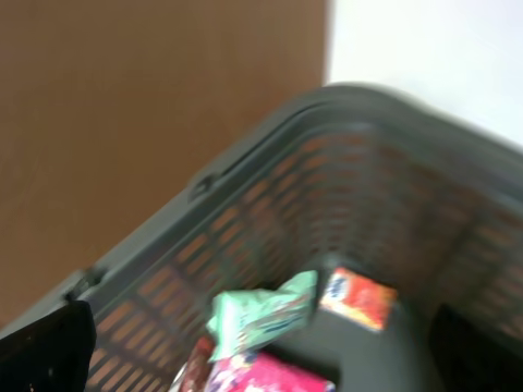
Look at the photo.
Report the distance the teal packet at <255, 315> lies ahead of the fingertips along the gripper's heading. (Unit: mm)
200 mm
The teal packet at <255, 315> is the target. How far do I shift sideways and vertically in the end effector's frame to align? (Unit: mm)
4 mm left, 196 mm down
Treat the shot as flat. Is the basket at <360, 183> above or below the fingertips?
above
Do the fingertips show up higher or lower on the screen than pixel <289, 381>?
higher
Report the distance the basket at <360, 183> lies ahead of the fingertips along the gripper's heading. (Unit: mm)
251 mm
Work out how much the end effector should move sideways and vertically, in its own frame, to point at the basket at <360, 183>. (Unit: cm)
10.0 cm right, 7.1 cm down
